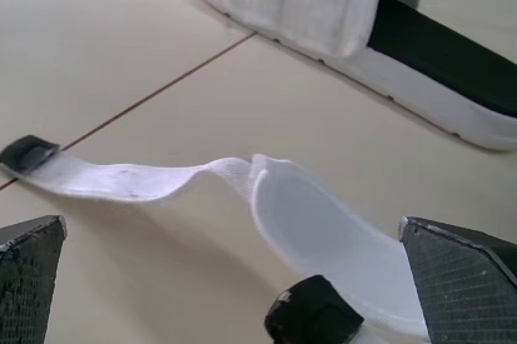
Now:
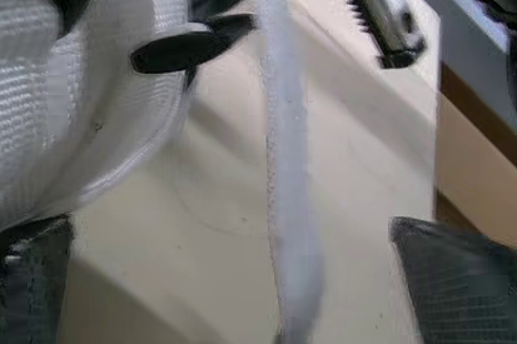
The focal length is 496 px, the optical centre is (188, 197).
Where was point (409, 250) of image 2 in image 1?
on the gripper
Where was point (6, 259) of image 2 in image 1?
on the gripper
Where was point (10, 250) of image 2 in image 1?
on the gripper
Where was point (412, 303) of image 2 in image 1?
on the gripper
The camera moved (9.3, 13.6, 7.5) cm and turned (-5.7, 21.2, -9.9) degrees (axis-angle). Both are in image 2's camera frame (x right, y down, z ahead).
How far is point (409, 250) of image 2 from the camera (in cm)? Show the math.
Same point in image 1: it moves with the camera, so can't triangulate
Depth ≈ 9.3 cm
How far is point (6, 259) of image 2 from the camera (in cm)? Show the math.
Same point in image 1: it moves with the camera, so can't triangulate
Depth ≈ 7.0 cm
